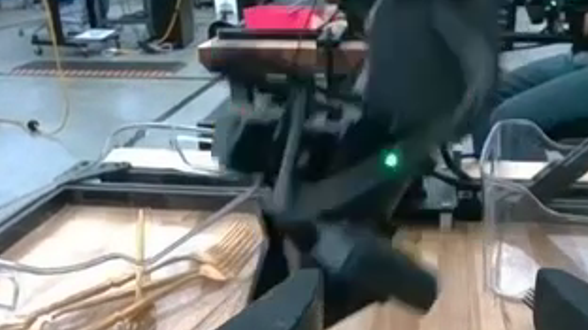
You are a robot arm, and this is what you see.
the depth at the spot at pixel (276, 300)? approximately 91 millimeters
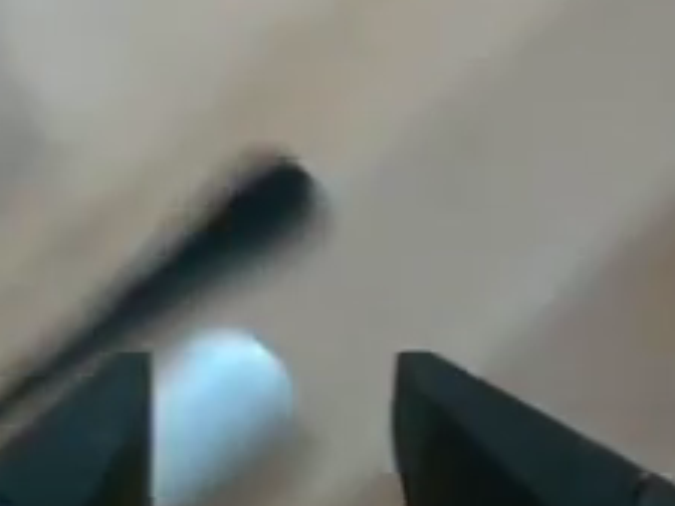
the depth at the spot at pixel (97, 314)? approximately 174 millimeters
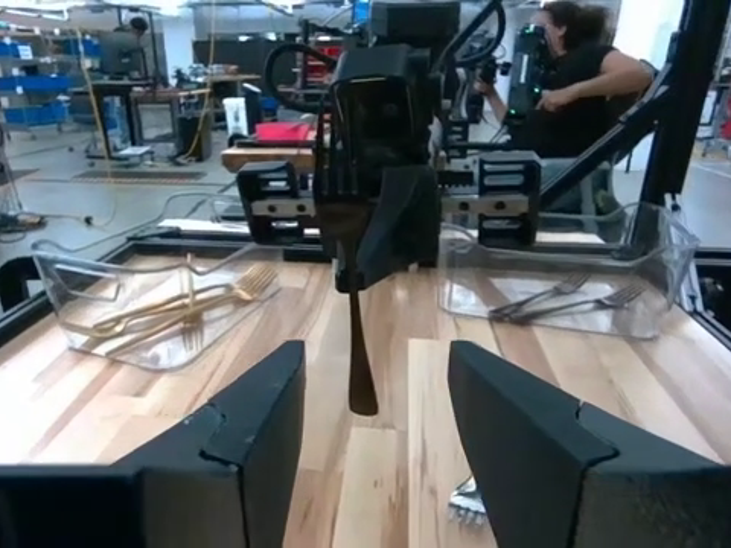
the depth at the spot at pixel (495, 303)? approximately 588 millimeters
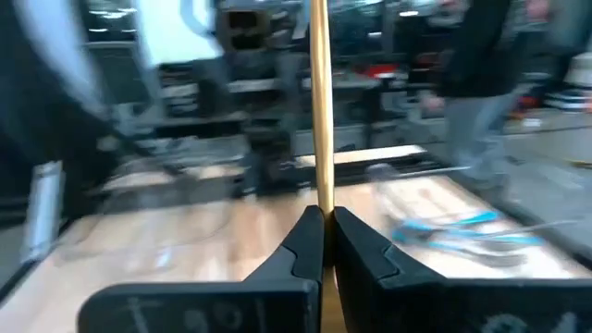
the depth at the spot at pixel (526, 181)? approximately 478 millimeters
